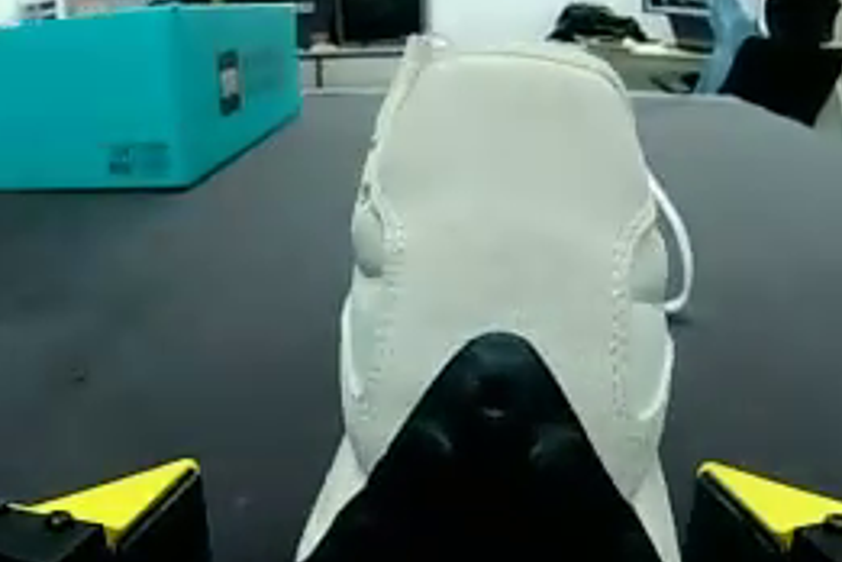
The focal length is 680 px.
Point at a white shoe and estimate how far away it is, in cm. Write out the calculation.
Pixel: (504, 224)
Edge pixels: (343, 316), (666, 316)
Size in pixels = 666 - 343 = 323 px
True size: about 5.9 cm
Distance = focal length * true size / size in pixels = 680 * 5.9 / 323 = 12.4 cm
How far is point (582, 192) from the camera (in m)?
0.12
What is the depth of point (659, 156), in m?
0.61
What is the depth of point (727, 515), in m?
0.09
